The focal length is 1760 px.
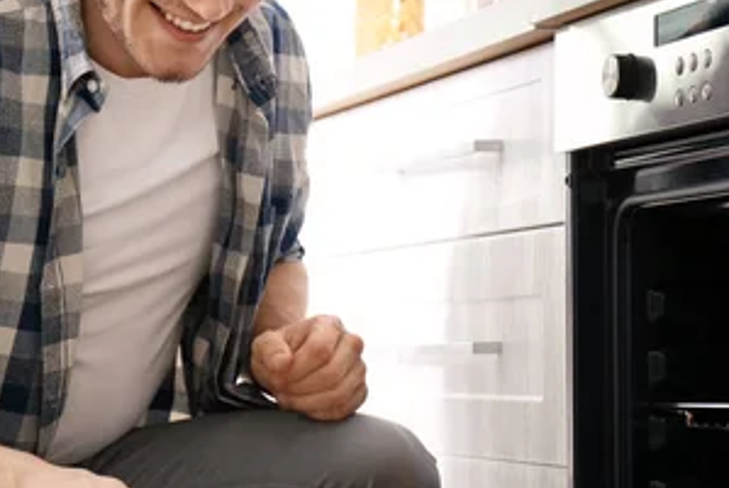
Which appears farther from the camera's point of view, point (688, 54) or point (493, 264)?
point (493, 264)

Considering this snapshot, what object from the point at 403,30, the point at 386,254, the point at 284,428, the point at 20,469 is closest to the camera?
the point at 20,469

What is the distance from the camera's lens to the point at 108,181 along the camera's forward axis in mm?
1858

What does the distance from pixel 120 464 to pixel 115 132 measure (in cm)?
36

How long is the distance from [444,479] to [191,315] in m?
0.60

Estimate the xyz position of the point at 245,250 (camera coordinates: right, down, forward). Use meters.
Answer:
(-0.13, 0.01, 1.90)

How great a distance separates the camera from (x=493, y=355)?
2258mm

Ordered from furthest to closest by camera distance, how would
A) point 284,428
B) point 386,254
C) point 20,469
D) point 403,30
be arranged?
point 403,30 > point 386,254 > point 284,428 > point 20,469

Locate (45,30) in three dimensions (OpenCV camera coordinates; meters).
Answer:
(-0.32, -0.21, 1.76)

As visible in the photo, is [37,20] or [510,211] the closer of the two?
[37,20]

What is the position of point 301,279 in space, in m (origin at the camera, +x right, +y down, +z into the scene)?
(-0.08, 0.04, 2.11)

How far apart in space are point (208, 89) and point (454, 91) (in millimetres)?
532

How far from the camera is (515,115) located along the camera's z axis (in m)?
2.19

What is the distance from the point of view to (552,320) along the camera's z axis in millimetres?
2057

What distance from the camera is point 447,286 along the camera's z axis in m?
2.41

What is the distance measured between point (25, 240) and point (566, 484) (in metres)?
0.69

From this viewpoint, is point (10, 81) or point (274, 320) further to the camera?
point (274, 320)

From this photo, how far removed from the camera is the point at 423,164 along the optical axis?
244 cm

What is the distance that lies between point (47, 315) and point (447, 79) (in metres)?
0.86

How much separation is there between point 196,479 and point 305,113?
46cm

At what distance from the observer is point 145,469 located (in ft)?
6.20

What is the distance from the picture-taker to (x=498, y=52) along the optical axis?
2.24 metres

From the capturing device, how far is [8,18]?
1.75 m
